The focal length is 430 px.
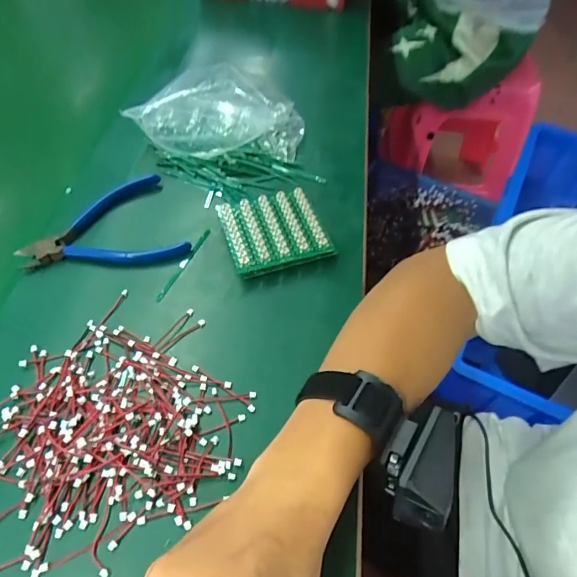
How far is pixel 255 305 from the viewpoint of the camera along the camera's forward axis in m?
0.355

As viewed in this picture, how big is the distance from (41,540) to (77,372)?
4.21 inches

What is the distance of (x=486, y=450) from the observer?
45.1 centimetres

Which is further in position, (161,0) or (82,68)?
(82,68)

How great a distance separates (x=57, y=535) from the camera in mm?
260

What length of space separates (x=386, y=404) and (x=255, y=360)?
11.5cm

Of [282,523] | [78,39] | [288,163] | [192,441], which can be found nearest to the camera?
[282,523]

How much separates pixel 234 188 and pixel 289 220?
8.0 centimetres

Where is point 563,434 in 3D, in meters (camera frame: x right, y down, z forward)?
(0.206, 0.110, 0.320)

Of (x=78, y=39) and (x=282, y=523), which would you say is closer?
(x=282, y=523)

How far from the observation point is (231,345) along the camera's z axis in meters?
0.334

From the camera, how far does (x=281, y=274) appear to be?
1.215 feet

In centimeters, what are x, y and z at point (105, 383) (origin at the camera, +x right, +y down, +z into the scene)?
(-13.4, 7.0, 31.3)

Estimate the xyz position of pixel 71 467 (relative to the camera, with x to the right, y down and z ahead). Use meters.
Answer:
(-0.141, 0.117, 0.278)

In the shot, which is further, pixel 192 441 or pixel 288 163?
pixel 288 163

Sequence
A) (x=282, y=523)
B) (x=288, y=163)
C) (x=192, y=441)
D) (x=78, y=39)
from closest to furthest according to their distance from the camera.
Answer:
1. (x=282, y=523)
2. (x=192, y=441)
3. (x=288, y=163)
4. (x=78, y=39)

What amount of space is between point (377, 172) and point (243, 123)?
2.060 ft

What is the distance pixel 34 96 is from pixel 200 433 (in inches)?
43.03

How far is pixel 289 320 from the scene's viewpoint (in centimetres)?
35.2

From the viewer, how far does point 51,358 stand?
32.4 centimetres

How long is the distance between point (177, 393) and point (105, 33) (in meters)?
0.898

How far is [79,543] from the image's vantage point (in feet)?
0.849

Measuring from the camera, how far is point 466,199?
39.22 inches
